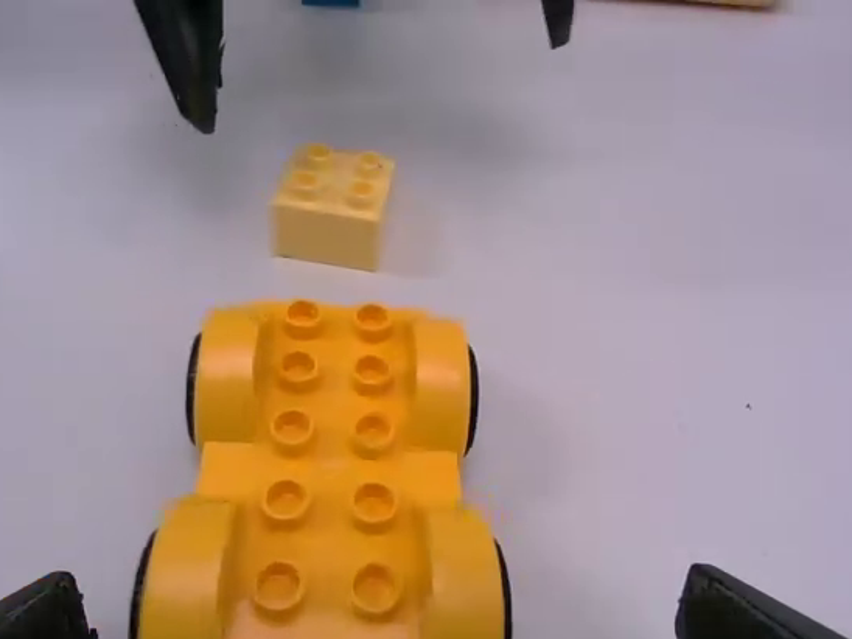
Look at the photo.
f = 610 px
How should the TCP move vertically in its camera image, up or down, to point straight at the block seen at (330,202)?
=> up
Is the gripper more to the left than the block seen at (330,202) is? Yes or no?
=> no
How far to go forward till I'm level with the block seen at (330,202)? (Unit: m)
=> 0.112 m
